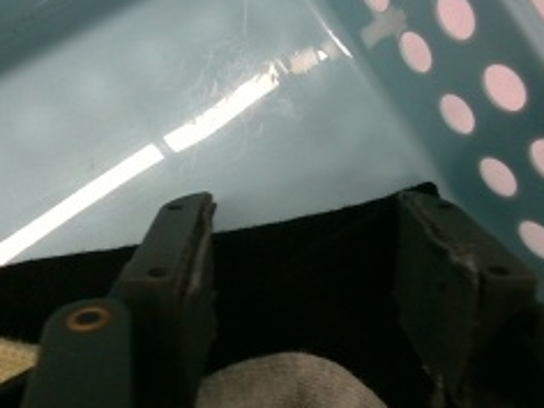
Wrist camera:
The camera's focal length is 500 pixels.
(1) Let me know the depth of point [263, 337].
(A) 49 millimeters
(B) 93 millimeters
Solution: B
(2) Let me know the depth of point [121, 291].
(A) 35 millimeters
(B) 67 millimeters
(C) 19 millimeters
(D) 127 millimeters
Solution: B
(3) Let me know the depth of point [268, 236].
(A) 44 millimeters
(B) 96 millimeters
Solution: B
